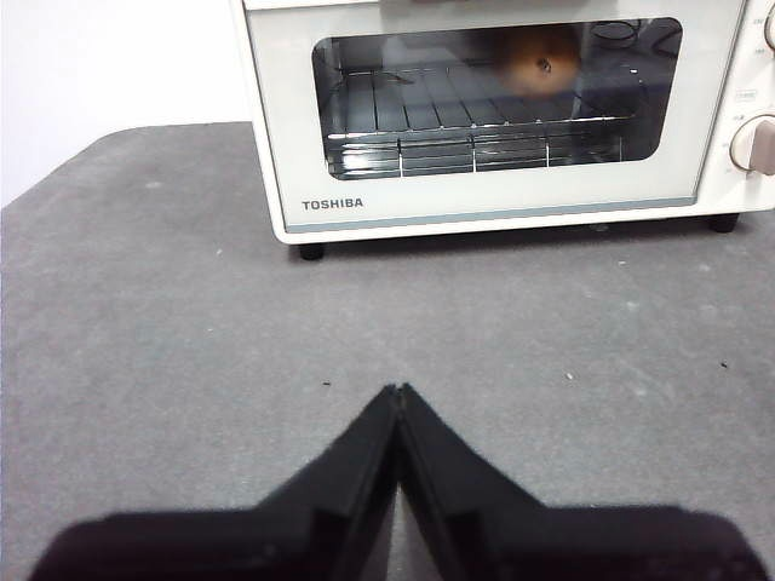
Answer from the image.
How far apart sideways are the gripper tips and the oven @ (x=644, y=93), and in what direction?

15.5 centimeters right.

how far ahead of the gripper tips is the oven @ (x=644, y=93) along its axis

26.4 centimeters.

How far is the oven @ (x=644, y=93) from the tool's pointing line, up or down, in the wrist camera image?

6.6 centimeters up.

